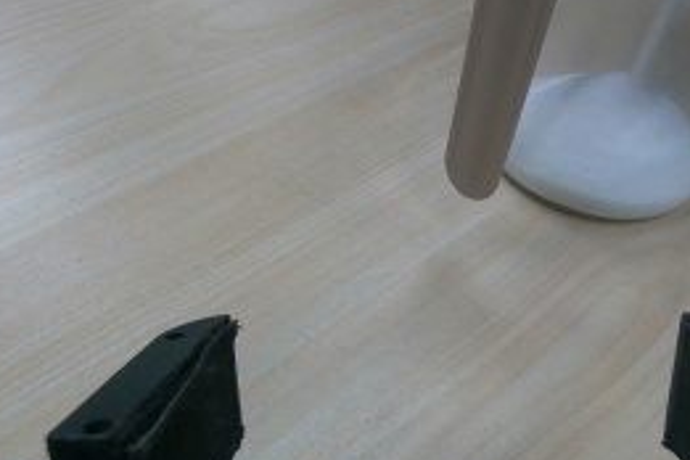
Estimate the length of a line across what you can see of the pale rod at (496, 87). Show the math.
Physical size ≈ 1.6 cm
Edges: (461, 76), (524, 96)
Size in pixels = √((524 - 461)² + (96 - 76)²) = 66 px
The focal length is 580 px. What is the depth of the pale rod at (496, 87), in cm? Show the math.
Depth = focal length · physical size / size in pixels = 580 · 1.6 / 66 = 14.1 cm
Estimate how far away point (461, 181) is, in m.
0.153
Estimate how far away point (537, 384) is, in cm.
14.8
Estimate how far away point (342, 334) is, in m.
0.153
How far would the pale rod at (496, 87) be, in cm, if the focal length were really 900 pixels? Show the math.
Depth = focal length · physical size / size in pixels = 900 · 1.6 / 66 = 21.8 cm
